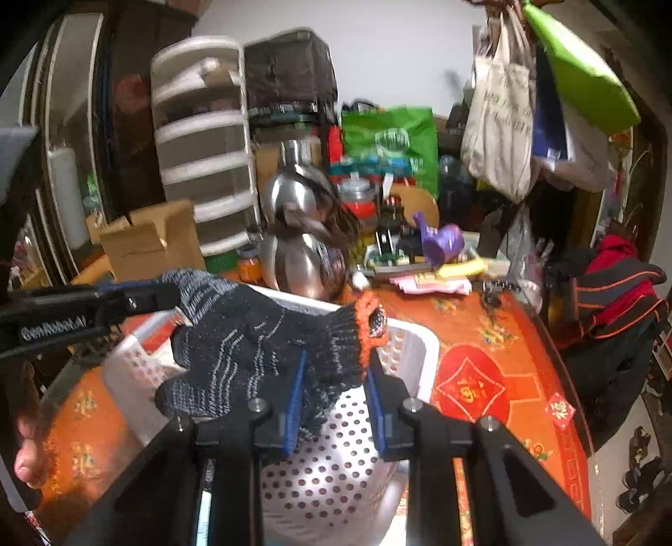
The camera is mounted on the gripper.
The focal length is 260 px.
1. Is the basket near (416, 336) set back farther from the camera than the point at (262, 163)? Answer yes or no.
No
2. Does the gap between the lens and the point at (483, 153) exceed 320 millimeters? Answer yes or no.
Yes
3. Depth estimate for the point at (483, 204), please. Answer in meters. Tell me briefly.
The point at (483, 204) has a depth from the camera of 0.831 meters.
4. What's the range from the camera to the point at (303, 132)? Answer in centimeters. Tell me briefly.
From the viewpoint of this photo, the point at (303, 132) is 76.5 centimeters away.
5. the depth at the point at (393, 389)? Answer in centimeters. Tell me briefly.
The camera sees the point at (393, 389) at a depth of 8.9 centimeters.
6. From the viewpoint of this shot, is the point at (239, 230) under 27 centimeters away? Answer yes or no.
No
